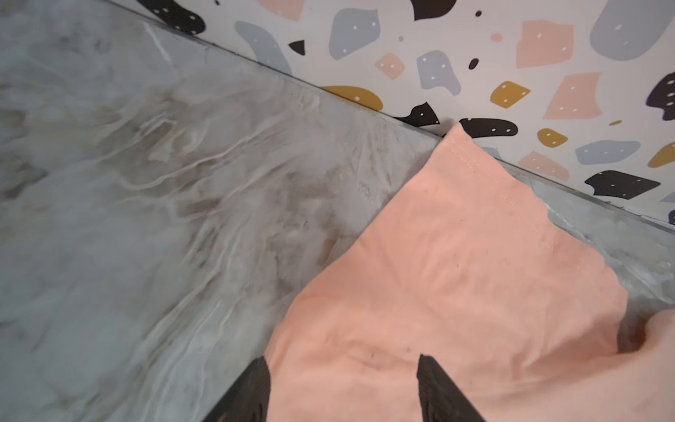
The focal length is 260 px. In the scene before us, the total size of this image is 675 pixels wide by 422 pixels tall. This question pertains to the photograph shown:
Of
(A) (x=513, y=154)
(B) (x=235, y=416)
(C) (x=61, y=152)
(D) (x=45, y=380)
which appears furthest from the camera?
(A) (x=513, y=154)

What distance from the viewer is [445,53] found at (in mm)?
172

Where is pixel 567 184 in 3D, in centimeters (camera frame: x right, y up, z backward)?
(22.8, 2.4, -25.3)

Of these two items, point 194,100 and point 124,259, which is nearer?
point 124,259

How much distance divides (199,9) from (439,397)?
239mm

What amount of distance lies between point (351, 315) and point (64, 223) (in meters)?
0.158

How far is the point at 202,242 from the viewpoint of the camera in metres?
0.148

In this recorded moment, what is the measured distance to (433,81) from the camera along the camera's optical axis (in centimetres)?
19.0

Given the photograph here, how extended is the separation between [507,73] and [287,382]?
8.79 inches

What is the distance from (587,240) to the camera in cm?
21.3

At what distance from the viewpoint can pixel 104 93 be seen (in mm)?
160

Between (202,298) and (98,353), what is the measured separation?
0.048 m

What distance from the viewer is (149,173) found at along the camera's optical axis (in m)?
0.153

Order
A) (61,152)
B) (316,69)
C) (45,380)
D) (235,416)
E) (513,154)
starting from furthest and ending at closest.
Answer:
(513,154) > (316,69) > (61,152) > (45,380) > (235,416)

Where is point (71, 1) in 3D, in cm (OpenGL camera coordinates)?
(-16.3, 12.0, -17.3)

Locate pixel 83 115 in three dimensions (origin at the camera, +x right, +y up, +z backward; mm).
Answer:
(-143, 50, -154)

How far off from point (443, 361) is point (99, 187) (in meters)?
0.220

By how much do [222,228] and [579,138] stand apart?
273 mm

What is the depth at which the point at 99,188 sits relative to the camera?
0.145 metres

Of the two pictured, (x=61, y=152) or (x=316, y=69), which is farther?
(x=316, y=69)

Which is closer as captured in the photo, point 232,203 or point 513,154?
point 232,203

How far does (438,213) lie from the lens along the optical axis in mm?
187

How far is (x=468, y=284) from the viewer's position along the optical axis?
177 mm
